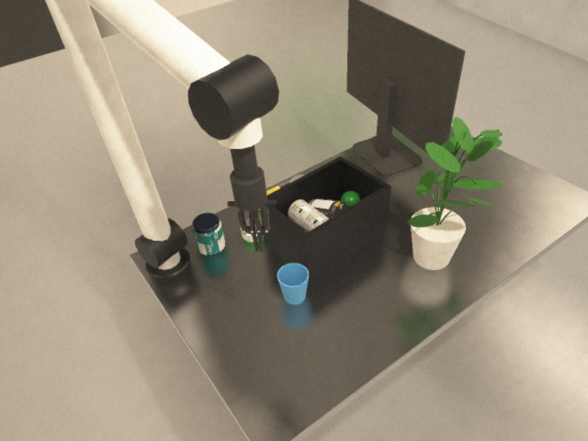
closer one (the monitor seen at <400, 84>, the cup seen at <293, 277>): the cup
depth at the jar seen at <208, 233>: 1.30 m
the cup seen at <293, 277> distance from the can seen at <305, 215>: 0.18 m
the can seen at <305, 215> distance from viewpoint: 1.28 m
camera range to point <149, 256>: 1.23 m
estimated depth of point <357, 330>: 1.14 m
